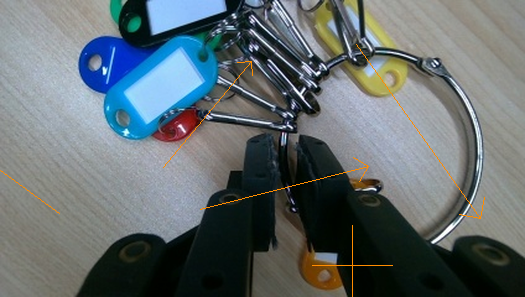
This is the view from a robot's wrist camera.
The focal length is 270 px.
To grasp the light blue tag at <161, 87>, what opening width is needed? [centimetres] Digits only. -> 2.0
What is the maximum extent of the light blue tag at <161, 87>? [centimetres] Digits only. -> 4.7
